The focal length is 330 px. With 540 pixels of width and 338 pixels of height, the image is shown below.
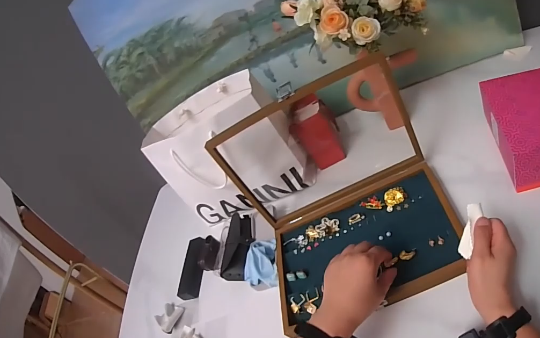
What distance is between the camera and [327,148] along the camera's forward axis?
0.802 metres

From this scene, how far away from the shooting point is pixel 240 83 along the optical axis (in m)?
0.781

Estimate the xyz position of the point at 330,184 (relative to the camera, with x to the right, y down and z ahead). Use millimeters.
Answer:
(143, 36, 767)

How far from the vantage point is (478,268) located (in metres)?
0.340

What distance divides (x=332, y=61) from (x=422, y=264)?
0.602 metres

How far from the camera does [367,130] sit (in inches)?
32.68

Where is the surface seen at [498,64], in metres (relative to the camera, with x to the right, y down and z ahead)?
(0.601, -0.313, 0.715)

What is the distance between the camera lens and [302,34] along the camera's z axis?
0.833 meters

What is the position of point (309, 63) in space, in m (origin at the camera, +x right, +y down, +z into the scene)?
(0.096, -0.292, 0.879)

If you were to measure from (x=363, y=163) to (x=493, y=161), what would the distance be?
29.5 cm

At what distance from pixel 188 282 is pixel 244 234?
0.207 m

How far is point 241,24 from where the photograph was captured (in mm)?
851

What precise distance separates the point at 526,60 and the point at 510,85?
32.1cm

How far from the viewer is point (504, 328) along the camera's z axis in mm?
290

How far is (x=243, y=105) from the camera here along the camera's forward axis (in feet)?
2.103

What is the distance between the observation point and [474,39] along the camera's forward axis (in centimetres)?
74.6

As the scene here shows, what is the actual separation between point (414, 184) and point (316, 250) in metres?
0.236
